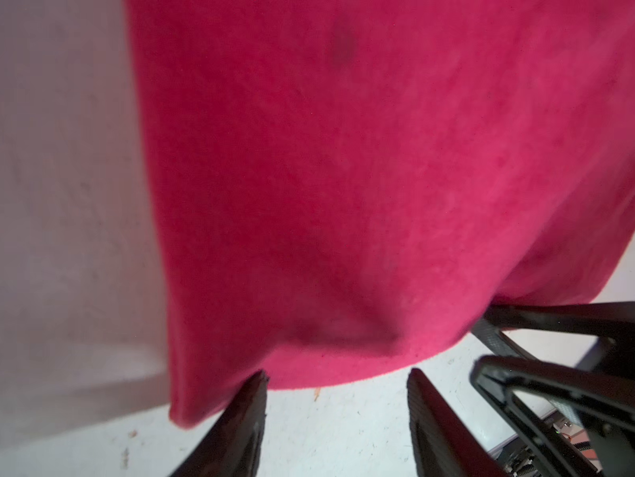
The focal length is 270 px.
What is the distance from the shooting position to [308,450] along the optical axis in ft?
0.466

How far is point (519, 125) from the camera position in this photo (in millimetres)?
63

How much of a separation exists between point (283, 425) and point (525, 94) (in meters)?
0.142

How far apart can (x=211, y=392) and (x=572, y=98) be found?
13.3 centimetres

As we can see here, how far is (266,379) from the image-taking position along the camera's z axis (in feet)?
0.322

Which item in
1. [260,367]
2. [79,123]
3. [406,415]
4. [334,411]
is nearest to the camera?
[79,123]

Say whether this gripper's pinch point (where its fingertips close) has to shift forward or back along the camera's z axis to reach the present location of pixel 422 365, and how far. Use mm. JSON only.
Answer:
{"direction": "forward", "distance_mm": 57}

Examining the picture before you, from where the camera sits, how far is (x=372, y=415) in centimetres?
15.3

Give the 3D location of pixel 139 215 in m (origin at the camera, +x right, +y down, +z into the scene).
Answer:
(-0.041, -0.005, 0.064)

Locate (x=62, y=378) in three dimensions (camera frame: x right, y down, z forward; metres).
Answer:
(-0.066, 0.034, 0.074)

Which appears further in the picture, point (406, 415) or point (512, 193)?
point (406, 415)

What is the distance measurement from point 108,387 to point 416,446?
9.3 cm

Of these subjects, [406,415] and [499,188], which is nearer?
[499,188]

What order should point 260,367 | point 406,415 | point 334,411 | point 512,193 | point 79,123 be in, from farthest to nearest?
1. point 406,415
2. point 334,411
3. point 260,367
4. point 512,193
5. point 79,123

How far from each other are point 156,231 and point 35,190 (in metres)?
0.021

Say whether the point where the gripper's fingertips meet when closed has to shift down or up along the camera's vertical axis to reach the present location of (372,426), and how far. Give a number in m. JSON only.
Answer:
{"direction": "down", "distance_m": 0.055}

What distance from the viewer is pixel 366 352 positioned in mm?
113

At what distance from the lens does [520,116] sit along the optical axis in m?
0.061

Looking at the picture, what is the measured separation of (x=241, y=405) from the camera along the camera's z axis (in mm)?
78

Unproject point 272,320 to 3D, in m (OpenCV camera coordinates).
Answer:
(-0.014, 0.024, 0.086)

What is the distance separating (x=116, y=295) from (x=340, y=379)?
0.298ft

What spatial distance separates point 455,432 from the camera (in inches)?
2.51

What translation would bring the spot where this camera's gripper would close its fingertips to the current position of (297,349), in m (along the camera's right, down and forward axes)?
(-0.013, -0.012, 0.003)

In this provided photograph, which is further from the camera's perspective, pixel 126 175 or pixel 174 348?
pixel 174 348

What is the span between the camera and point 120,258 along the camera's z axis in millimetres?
67

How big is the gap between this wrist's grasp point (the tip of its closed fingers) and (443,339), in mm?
72
